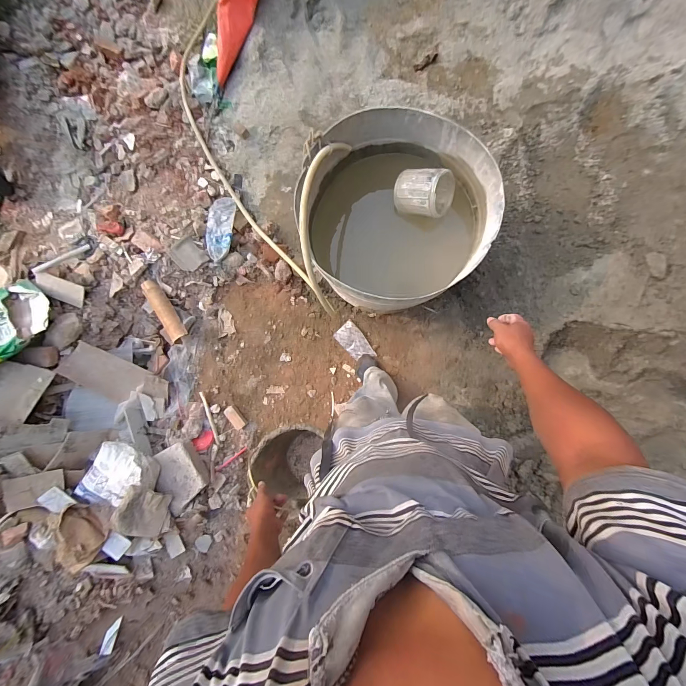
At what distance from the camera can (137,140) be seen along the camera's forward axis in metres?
1.396

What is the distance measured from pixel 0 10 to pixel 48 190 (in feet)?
3.206

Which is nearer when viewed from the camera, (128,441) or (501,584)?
(501,584)

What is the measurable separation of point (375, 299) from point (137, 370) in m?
1.120

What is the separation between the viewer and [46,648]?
109.9 cm

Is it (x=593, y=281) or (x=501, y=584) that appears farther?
(x=593, y=281)

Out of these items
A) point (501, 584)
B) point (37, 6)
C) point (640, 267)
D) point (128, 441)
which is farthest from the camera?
point (37, 6)

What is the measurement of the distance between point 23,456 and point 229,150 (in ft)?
4.725

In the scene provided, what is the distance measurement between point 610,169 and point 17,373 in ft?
7.722

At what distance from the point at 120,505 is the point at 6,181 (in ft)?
5.146

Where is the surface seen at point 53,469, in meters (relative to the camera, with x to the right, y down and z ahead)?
(-1.118, 0.487, 1.213)

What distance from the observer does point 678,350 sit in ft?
3.570

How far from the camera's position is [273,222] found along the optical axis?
135.4 cm

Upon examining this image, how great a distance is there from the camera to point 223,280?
4.545 ft

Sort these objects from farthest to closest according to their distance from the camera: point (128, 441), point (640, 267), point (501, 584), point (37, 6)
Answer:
point (37, 6), point (128, 441), point (640, 267), point (501, 584)

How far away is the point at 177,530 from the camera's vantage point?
4.315 feet

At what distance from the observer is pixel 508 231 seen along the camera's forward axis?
1.208 m

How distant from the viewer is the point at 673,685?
14.7 cm

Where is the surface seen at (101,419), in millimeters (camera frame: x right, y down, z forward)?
(-1055, 333, 1369)

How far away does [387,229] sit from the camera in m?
1.334

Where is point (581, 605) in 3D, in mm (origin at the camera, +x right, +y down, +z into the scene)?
(144, 158, 189)

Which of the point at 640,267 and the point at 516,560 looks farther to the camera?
the point at 640,267

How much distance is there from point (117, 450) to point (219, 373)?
19.26 inches
